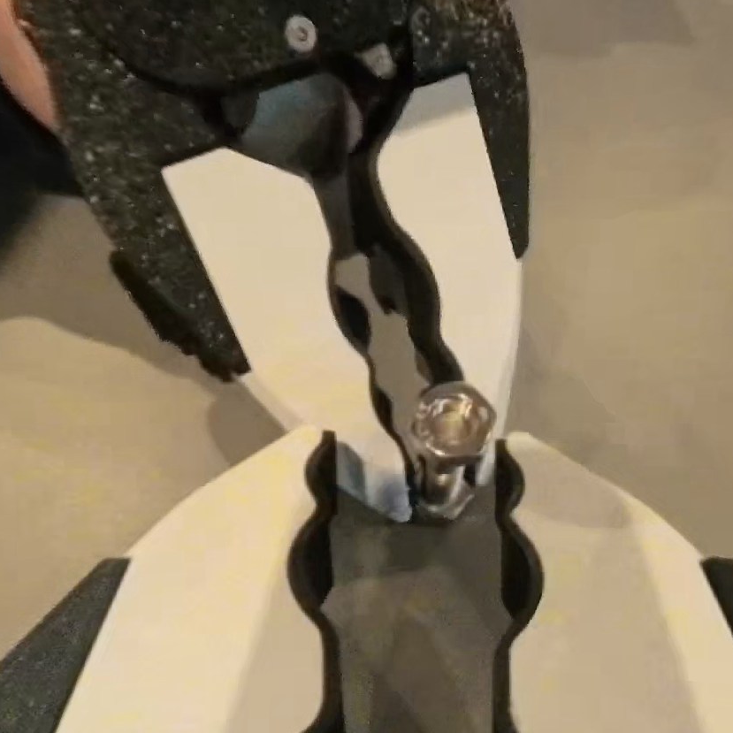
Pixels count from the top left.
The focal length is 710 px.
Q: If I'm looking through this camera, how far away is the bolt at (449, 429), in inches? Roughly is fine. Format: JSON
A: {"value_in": 6}
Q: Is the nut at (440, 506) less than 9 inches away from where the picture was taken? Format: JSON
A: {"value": true}
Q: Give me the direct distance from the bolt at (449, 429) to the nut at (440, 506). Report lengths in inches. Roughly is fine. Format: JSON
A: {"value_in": 1}
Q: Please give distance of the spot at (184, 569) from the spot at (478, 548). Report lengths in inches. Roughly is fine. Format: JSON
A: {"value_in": 4}
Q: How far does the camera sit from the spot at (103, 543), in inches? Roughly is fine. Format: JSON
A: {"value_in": 7}
